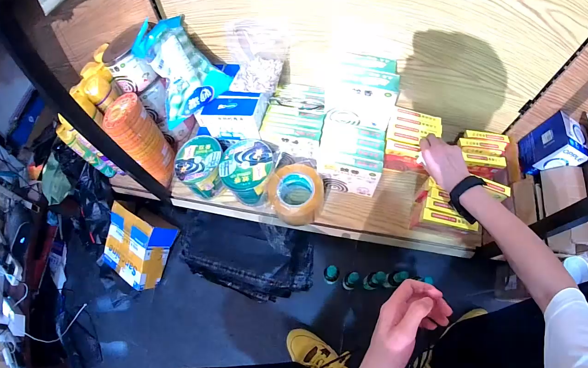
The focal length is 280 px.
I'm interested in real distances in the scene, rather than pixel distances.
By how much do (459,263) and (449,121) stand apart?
15.45 inches

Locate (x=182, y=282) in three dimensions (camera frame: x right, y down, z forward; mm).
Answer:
(-359, 282, 796)

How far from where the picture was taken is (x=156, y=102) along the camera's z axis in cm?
70.1

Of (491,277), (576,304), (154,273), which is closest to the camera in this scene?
(576,304)

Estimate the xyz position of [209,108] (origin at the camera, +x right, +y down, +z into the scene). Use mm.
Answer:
(-198, -172, 616)

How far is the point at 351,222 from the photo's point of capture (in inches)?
26.79

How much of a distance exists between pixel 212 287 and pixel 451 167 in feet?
2.290

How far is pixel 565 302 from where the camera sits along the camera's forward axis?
0.206 meters

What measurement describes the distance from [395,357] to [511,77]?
0.581 meters

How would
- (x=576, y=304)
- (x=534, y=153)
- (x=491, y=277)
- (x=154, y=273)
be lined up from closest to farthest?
(x=576, y=304), (x=534, y=153), (x=491, y=277), (x=154, y=273)

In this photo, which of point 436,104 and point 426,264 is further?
point 426,264

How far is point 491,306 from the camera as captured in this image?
0.589 metres

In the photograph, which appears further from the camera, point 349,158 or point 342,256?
point 342,256

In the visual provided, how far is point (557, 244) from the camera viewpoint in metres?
0.423

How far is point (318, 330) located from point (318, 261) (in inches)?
7.42

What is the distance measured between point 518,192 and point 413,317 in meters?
0.499

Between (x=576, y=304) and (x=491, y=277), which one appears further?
(x=491, y=277)

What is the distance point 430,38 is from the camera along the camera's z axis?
1.481ft

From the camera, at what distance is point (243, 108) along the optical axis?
60.0 centimetres

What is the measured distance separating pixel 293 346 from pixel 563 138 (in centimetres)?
83.7

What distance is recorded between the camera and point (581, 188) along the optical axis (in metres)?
0.404

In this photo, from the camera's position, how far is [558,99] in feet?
1.362

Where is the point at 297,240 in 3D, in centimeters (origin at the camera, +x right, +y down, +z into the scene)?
(0.7, 15.2, 76.2)
